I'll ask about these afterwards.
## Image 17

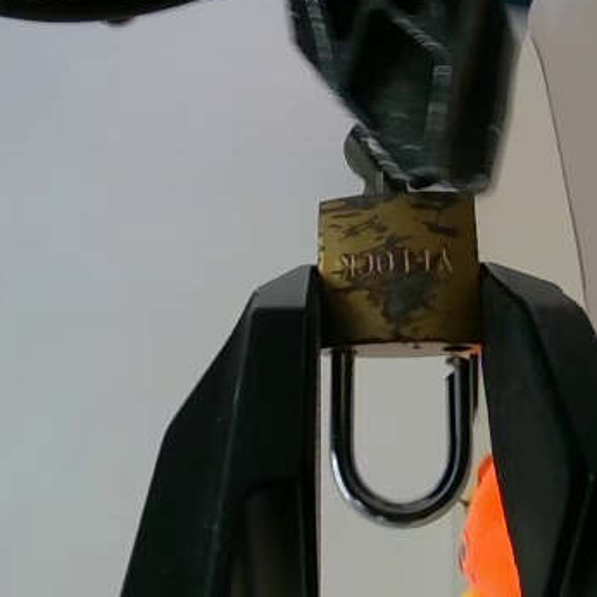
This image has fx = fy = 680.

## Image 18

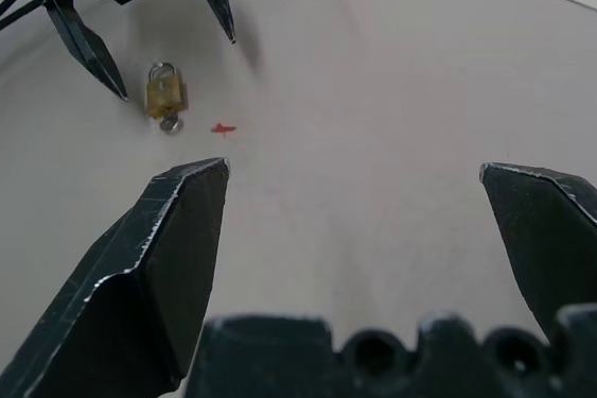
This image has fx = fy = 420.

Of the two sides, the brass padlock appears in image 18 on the left.
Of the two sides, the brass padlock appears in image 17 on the right.
